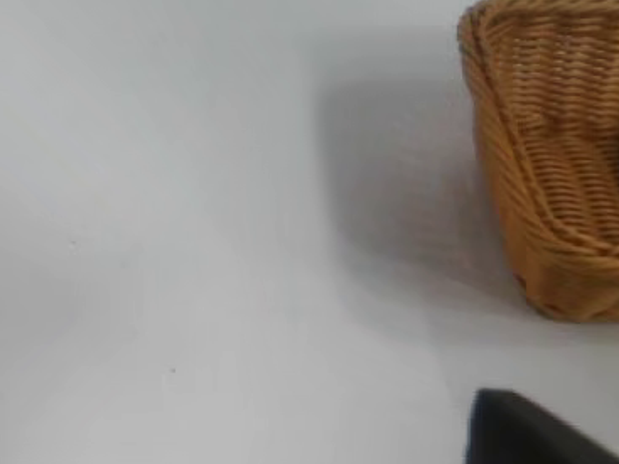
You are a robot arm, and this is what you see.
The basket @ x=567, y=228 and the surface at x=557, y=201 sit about 12.9 centimetres from each other.
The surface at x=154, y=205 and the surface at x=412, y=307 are 14.9 centimetres apart.
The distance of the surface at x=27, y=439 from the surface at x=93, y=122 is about 21.1 centimetres.
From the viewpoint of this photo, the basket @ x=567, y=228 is 37.3 centimetres away.
